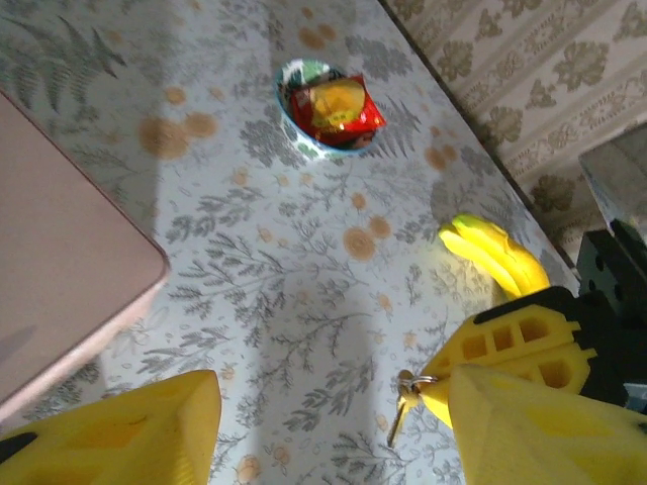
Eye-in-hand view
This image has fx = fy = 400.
1. Give me the depth of the spot at (395, 292). Use centimetres.
Approx. 42.5 cm.
2. Give me the depth of the spot at (142, 404). Use centimetres.
Approx. 7.4 cm.
3. Give me the depth of the spot at (79, 106). Use centimetres.
Approx. 33.8 cm.
4. Give me the depth of the spot at (210, 72). Use centimetres.
Approx. 42.6 cm.
5. Give me the depth of the spot at (417, 293). Use centimetres.
Approx. 43.9 cm.
6. Give me the depth of the spot at (332, 199). Use centimetres.
Approx. 43.5 cm.
7. What distance separates the spot at (332, 199) from the spot at (417, 293) (centimetres)?
Approx. 14.1 cm.
8. How much distance separates the camera from the spot at (43, 355) (centimetres)?
Approx. 18.7 cm.
